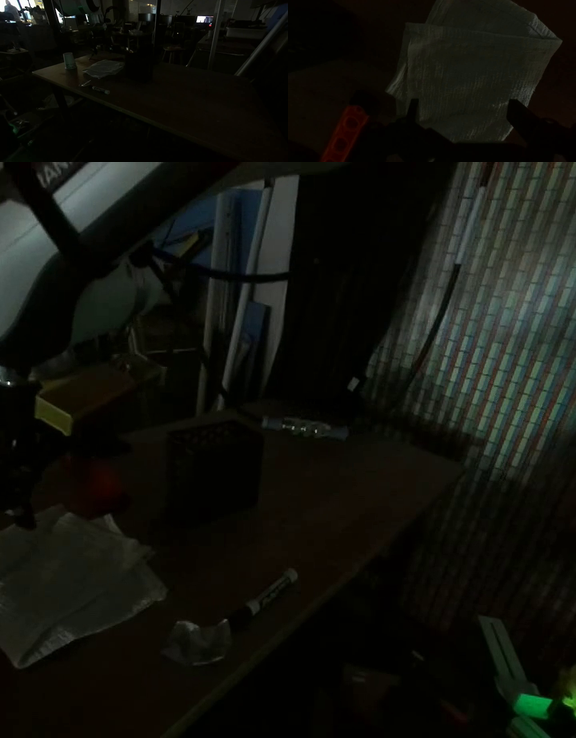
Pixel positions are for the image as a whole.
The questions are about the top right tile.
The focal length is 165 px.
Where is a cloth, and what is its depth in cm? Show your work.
Pixel: (475, 67)
Opposite edges: (404, 31), (530, 98)
Span in the image = √((530 - 404)² + (98 - 31)²) = 143 px
Actual span ≈ 20.4 cm
Distance from the camera = focal length × actual span / span in the image = 165 × 20.4 / 143 = 23.5 cm
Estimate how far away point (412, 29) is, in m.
0.232
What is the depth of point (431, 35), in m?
0.226
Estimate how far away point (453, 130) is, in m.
0.256
